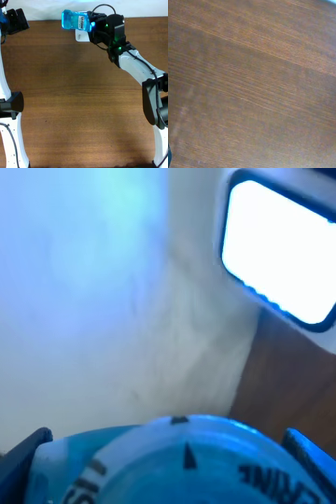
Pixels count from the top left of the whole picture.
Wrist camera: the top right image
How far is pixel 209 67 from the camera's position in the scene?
0.373m

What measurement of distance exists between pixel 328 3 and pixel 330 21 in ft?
0.132

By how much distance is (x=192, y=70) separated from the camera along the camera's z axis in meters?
0.371

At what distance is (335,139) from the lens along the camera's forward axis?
1.233 feet

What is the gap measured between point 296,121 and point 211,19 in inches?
10.41

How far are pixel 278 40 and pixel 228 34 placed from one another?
101 millimetres

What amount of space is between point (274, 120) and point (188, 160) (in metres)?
0.177

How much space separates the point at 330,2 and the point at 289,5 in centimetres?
9.1

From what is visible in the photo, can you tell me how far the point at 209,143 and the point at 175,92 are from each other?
115 mm

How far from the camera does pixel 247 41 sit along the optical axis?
37.9cm

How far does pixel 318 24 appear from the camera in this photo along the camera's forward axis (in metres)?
0.388

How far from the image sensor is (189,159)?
1.189ft

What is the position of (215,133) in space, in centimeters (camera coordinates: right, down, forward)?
(-6.8, 9.4, 36.7)

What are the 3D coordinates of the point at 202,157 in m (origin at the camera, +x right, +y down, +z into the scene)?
(-0.092, 0.136, 0.363)

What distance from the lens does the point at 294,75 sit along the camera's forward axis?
0.380 meters

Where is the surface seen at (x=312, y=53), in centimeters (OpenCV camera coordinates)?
(12.6, -6.3, 38.4)

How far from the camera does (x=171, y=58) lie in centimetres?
37.1

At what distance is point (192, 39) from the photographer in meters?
0.375
